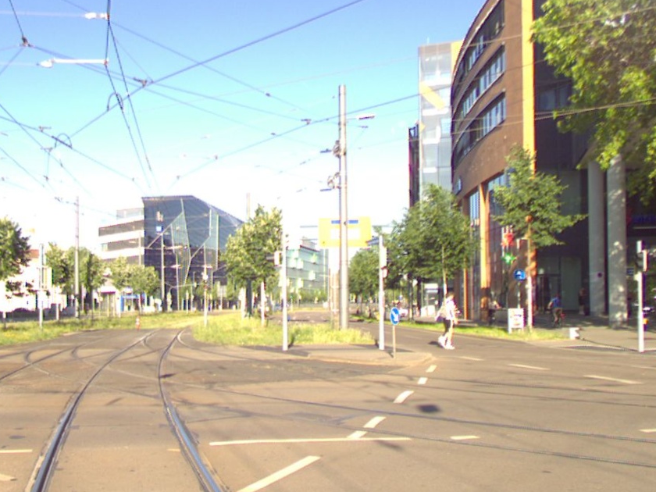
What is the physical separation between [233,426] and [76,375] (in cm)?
939

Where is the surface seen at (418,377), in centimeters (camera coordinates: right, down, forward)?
(203, 297, 1858)

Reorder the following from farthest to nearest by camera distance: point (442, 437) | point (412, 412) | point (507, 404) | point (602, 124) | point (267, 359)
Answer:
point (602, 124) → point (267, 359) → point (507, 404) → point (412, 412) → point (442, 437)

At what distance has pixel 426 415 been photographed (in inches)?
463

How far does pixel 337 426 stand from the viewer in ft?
34.6

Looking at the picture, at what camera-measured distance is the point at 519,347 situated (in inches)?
1403

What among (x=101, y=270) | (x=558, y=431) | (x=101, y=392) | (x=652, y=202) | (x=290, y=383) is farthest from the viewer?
(x=101, y=270)

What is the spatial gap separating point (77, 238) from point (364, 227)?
2161cm

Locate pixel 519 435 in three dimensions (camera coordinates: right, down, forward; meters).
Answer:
(2.32, 2.29, 10.17)

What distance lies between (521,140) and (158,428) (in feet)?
157

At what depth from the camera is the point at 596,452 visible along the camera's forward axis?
29.0ft

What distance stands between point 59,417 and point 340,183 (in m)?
21.5

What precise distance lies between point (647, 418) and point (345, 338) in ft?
62.5

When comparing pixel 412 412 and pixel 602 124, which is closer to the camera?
pixel 412 412

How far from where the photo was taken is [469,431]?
10.3m

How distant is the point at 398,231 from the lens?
5534 centimetres

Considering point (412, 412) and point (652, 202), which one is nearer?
point (412, 412)

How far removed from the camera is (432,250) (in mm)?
46335

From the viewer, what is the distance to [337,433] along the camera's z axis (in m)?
9.92

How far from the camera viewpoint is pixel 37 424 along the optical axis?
1000 centimetres

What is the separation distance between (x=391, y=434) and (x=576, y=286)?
49127 mm

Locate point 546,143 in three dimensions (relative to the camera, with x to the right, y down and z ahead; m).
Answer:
(13.93, -6.46, 55.57)

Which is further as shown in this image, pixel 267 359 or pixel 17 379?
pixel 267 359
